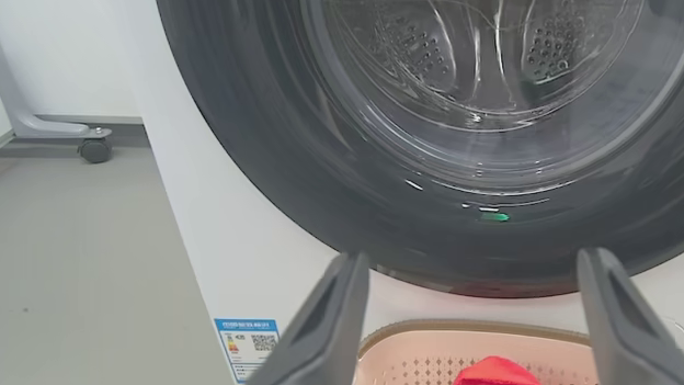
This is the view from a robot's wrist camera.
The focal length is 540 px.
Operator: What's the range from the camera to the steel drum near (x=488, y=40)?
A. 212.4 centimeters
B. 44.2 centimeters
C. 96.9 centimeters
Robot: B
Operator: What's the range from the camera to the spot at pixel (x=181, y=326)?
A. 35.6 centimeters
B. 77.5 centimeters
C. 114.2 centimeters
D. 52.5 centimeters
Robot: B
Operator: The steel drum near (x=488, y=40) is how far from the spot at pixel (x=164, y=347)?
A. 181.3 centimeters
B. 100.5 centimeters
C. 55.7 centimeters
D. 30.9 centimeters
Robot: C
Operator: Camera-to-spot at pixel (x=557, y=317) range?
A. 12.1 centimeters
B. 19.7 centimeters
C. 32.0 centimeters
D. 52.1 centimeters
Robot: D
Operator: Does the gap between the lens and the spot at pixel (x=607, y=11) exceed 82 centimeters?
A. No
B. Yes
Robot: A
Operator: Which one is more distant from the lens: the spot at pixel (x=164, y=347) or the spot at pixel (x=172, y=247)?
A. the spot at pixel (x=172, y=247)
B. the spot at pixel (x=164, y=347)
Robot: A
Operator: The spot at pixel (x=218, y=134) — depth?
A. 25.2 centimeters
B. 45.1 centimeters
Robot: B
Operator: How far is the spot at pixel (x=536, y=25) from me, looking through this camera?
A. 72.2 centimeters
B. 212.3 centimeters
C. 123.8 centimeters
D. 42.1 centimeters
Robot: D
